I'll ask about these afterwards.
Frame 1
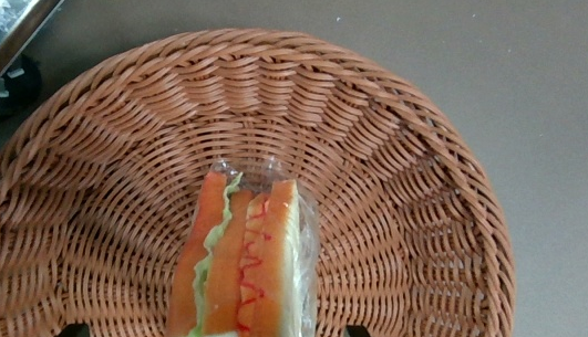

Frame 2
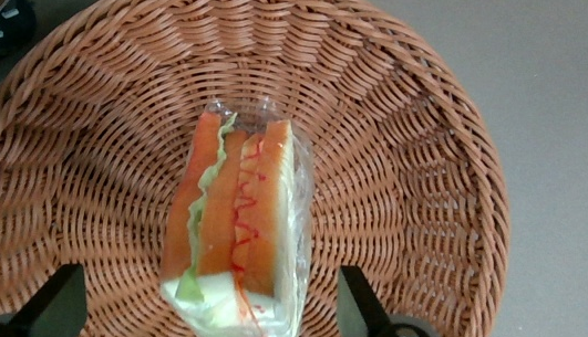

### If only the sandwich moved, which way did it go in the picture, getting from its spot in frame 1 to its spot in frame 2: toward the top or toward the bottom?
toward the top

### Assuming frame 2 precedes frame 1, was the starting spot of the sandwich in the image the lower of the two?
no

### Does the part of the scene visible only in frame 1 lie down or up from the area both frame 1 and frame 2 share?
up

